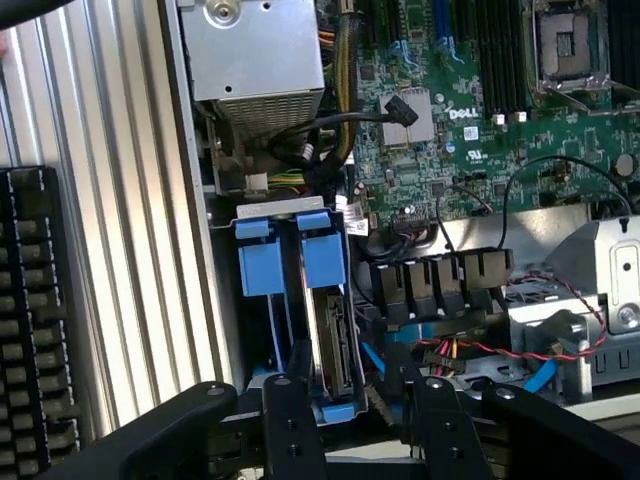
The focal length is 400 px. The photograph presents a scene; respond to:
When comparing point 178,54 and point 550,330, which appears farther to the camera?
point 550,330

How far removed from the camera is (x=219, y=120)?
8.72 inches

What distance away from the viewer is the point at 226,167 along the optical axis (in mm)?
240

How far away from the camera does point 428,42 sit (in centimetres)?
34.3

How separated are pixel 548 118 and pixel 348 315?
285 millimetres

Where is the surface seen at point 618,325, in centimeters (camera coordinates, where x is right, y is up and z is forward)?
(22.4, -6.1, 29.2)

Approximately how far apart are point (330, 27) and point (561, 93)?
0.658 ft

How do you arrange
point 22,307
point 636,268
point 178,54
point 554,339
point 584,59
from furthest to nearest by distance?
1. point 584,59
2. point 22,307
3. point 636,268
4. point 554,339
5. point 178,54

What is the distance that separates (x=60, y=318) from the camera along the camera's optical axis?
329mm

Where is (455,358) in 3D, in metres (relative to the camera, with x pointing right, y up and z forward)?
(0.096, -0.081, 0.277)

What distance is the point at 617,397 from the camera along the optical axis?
0.229 meters

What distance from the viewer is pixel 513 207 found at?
363mm

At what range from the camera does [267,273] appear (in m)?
0.206

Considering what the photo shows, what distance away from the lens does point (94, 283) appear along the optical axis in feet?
1.165

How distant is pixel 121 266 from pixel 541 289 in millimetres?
364

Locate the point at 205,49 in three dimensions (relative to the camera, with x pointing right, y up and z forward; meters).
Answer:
(-0.054, 0.092, 0.185)

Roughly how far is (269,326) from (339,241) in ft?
0.265

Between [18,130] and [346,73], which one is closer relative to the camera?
[346,73]

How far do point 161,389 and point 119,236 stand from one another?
15.0cm

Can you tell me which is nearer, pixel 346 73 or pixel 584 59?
pixel 346 73

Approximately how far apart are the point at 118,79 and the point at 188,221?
0.448 feet

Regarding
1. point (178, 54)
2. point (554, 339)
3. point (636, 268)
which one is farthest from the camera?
point (636, 268)

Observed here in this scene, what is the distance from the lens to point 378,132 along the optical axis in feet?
1.131
